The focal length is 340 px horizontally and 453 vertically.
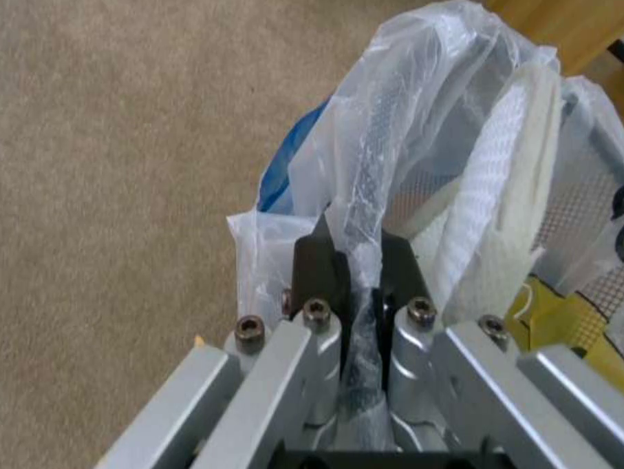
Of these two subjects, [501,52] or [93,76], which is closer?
[501,52]

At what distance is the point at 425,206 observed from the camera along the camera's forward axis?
168 mm

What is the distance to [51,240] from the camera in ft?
1.232

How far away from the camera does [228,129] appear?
1.664 ft

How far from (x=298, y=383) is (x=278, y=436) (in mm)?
11

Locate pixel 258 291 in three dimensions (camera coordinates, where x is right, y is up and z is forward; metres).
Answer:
(-0.024, -0.019, 0.149)

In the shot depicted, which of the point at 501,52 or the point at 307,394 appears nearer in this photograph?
the point at 307,394

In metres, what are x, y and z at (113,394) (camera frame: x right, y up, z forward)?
(-0.212, -0.128, 0.358)

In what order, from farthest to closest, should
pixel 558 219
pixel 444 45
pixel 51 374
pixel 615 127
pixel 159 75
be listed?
1. pixel 159 75
2. pixel 51 374
3. pixel 558 219
4. pixel 615 127
5. pixel 444 45

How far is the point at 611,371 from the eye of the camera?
19.2 centimetres

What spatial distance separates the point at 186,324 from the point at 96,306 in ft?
0.318

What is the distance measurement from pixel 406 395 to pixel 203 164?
0.435 metres

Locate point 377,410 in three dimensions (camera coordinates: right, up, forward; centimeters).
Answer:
(2.0, -4.1, 10.3)

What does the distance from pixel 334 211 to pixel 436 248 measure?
2.27 inches

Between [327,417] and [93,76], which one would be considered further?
[93,76]

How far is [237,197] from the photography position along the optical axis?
0.480 metres

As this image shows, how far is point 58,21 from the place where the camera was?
0.441 metres

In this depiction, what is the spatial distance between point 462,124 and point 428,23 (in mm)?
45

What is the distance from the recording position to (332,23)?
669 millimetres

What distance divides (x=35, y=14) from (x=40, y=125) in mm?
122

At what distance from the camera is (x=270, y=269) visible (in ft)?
0.491

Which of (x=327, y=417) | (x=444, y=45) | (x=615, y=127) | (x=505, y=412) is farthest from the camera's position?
(x=615, y=127)

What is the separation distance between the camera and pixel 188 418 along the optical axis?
0.222ft
